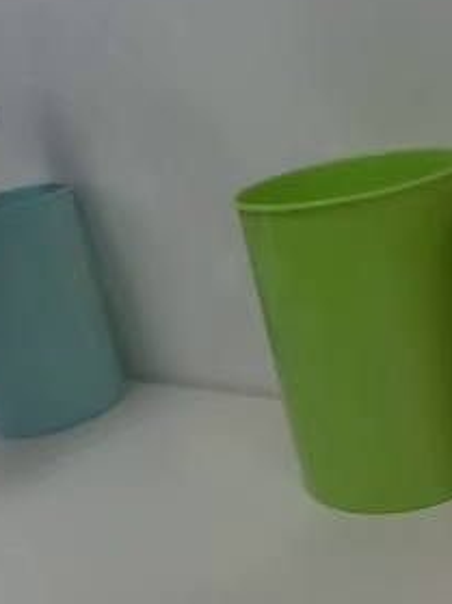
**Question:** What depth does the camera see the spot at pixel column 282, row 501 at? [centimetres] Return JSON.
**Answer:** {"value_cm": 61.8}

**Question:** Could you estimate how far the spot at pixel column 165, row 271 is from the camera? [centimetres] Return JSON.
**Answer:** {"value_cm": 82.6}

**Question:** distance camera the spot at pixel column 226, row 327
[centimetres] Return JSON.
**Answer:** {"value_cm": 80.6}

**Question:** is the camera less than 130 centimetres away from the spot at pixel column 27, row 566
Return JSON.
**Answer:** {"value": true}

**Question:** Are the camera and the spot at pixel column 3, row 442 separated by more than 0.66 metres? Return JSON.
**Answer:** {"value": true}

